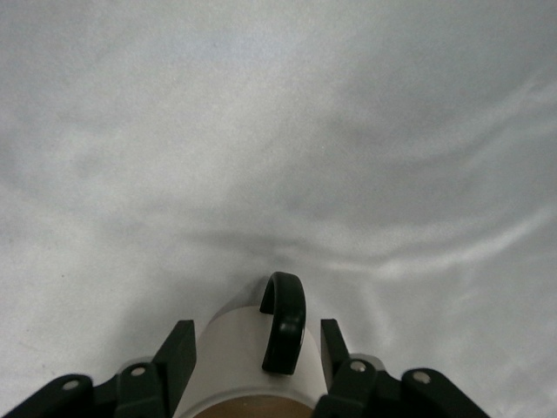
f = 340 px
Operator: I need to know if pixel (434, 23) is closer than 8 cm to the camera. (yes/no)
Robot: no
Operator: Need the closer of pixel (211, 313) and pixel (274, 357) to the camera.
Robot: Going with pixel (274, 357).
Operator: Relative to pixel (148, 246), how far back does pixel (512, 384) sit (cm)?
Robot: Around 5.0 cm deeper.
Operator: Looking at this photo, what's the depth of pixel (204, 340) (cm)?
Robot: Pixel (204, 340) sits about 20.3 cm away.
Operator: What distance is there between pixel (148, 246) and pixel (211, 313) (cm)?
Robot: Estimated: 6.1 cm.
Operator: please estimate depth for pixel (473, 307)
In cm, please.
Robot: Roughly 24.3 cm from the viewpoint.
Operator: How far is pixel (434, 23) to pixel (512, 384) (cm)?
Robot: ~27.2 cm
